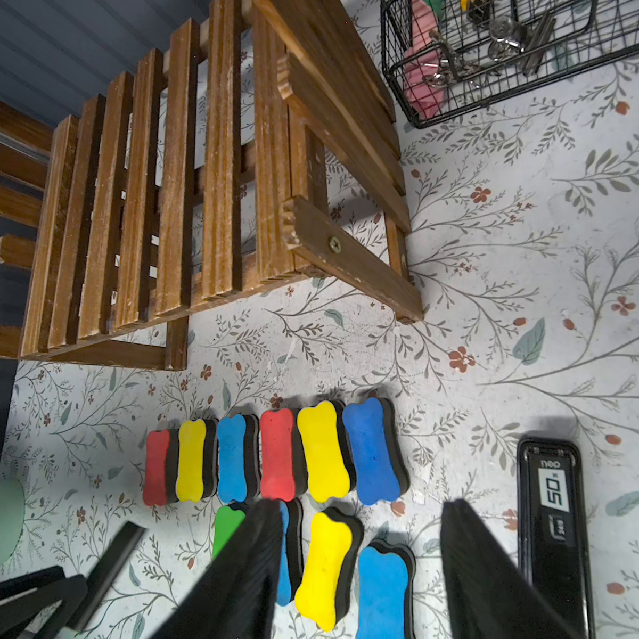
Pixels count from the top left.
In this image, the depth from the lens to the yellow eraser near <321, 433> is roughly 30cm.
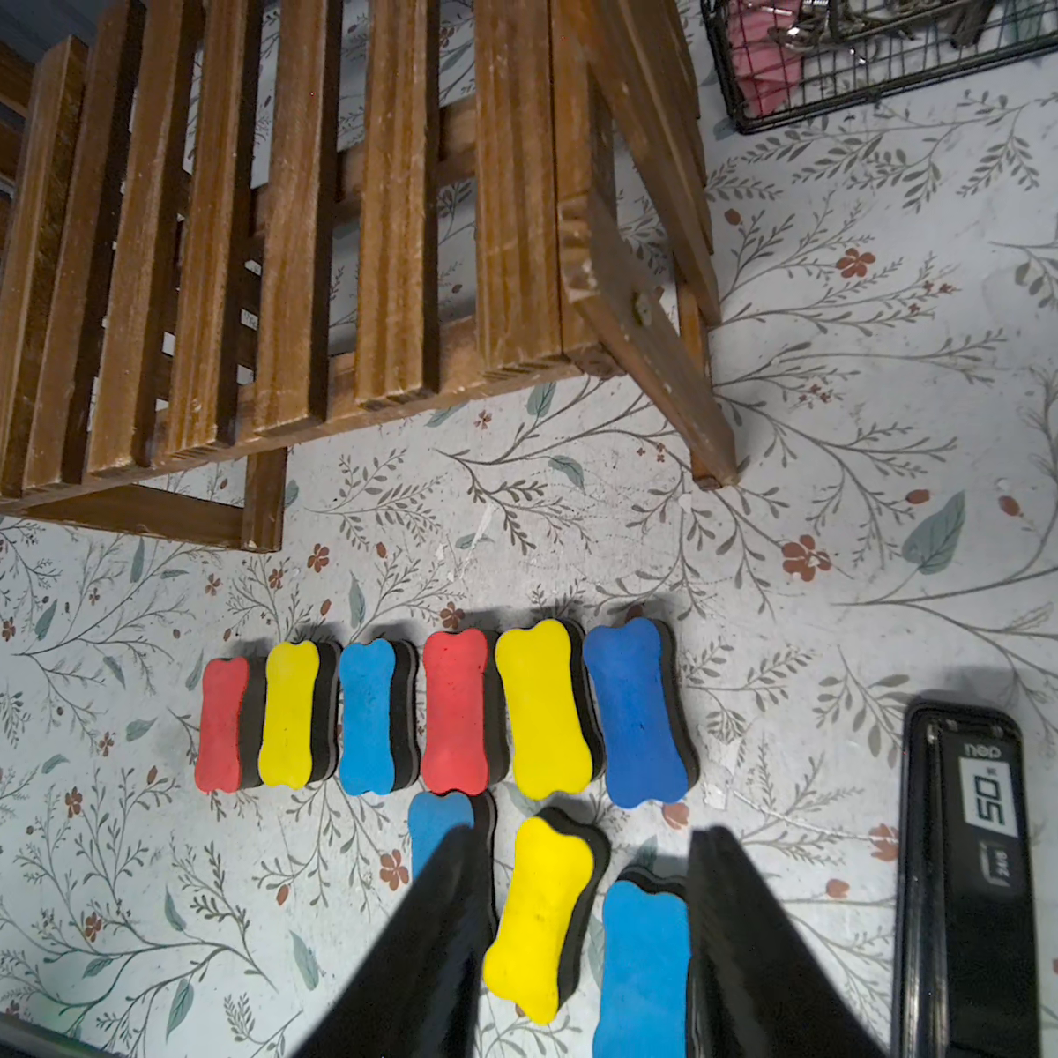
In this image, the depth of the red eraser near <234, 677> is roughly 35cm.
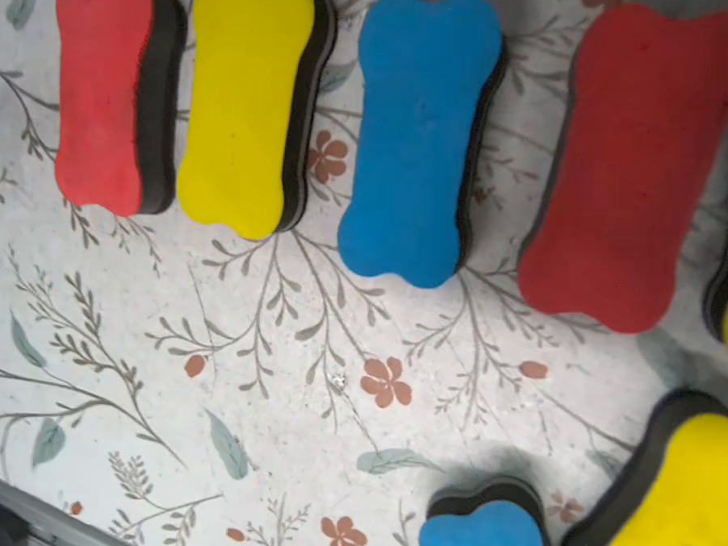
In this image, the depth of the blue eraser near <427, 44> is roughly 14cm.
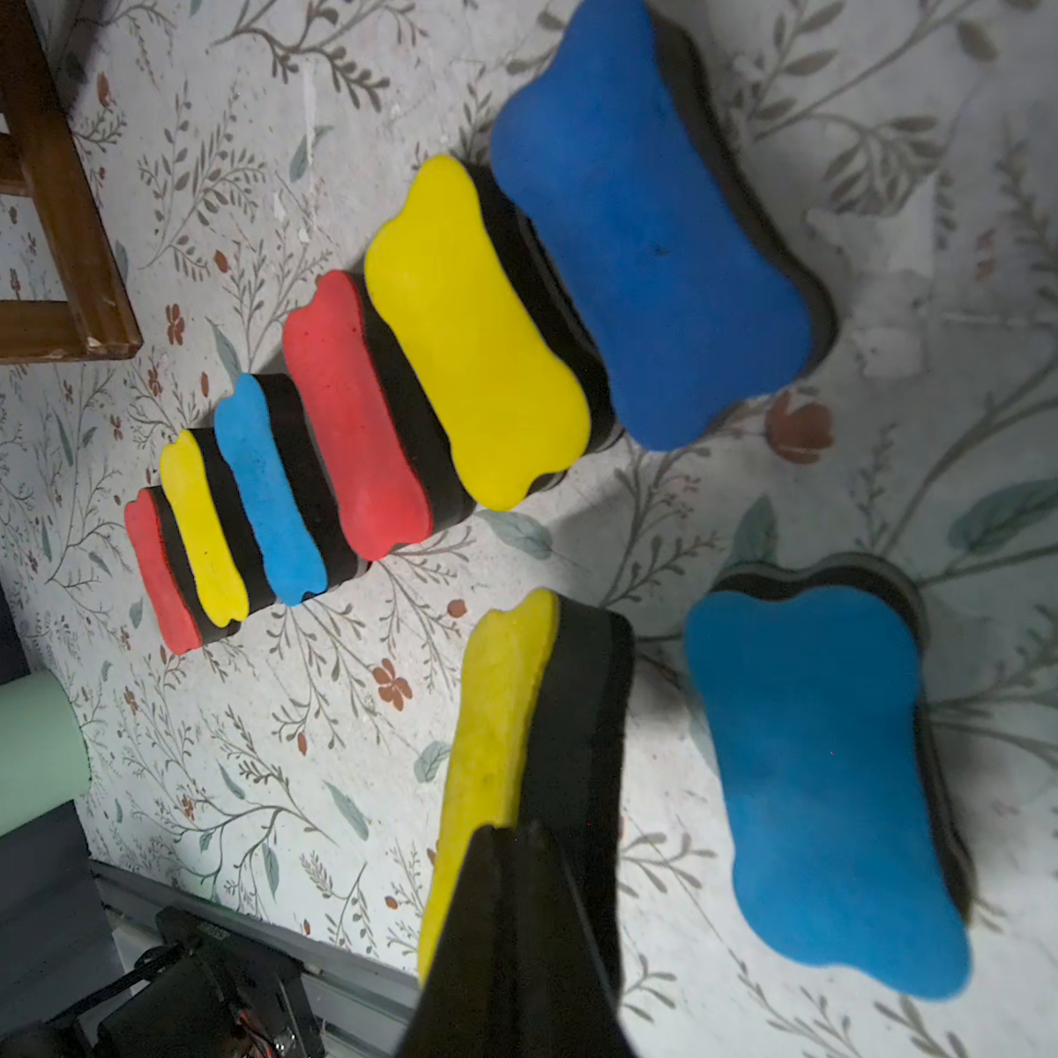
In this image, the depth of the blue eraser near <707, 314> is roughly 10cm.
